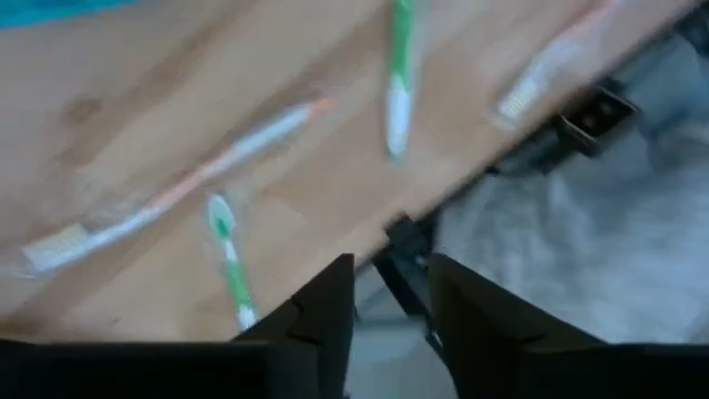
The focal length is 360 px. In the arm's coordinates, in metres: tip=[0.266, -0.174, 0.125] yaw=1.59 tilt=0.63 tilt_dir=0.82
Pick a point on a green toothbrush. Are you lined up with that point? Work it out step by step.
Green toothbrush: pixel (223, 221)
Spot straight below the gripper: (264, 91)
Error right in the image ≈ -0.043 m
Error up in the image ≈ -0.081 m
Image right, in the arm's axes = (cos(yaw), sin(yaw)) = (cos(1.59), sin(1.59)) = (-0.019, 1.000)
Image up, in the arm's axes = (-sin(yaw), cos(yaw)) = (-1.000, -0.019)
Move = error right × image right + error up × image up = -0.043 × (-0.019, 1.000) + (-0.081) × (-1.000, -0.019) = (0.082, -0.041) m
Goal = tip + move = (0.266, -0.174) + (0.082, -0.041) = (0.348, -0.215) m
Distance to move = √(0.082² + (-0.041)²) = 0.092 m
Lined up (within 0.02 m)? 0.092 ≥ 0.02, so no
